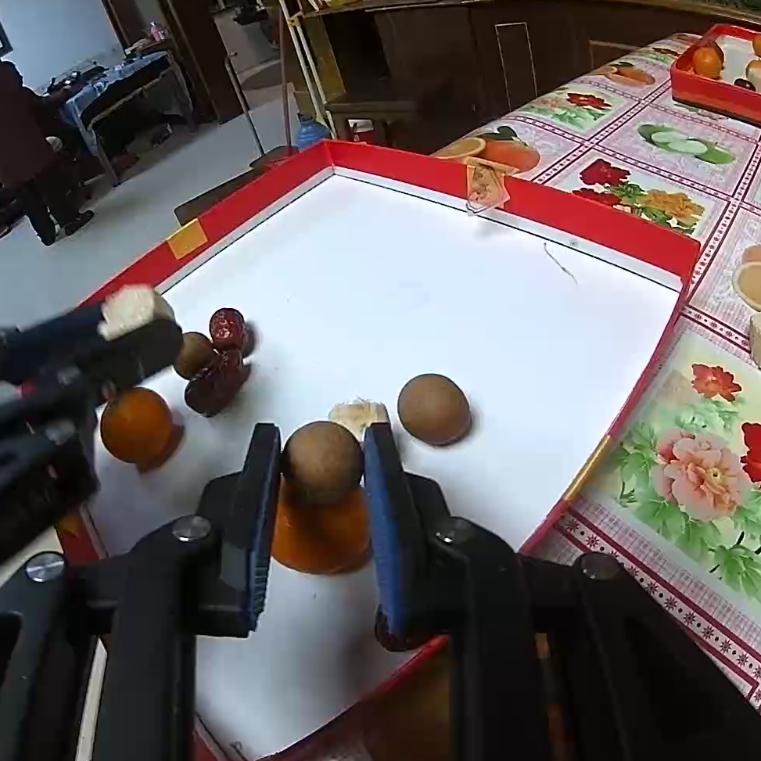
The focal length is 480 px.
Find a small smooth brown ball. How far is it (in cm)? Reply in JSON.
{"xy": [434, 411], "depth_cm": 15.1}
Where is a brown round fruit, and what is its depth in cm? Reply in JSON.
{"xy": [195, 355], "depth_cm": 20.2}
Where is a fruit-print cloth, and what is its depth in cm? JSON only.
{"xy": [712, 411], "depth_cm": 13.8}
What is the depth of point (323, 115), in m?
2.005
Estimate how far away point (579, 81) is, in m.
0.378
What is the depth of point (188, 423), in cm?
20.2
